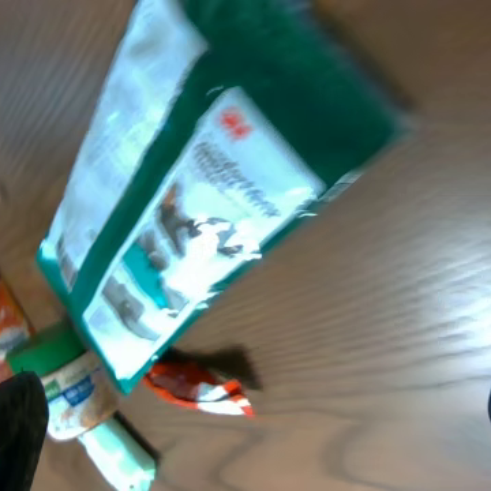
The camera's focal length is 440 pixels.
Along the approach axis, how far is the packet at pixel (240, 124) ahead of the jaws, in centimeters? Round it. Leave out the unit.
13
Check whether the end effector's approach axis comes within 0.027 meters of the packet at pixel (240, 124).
No.
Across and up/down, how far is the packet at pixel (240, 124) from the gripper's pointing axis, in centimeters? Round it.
left: 1, up: 4
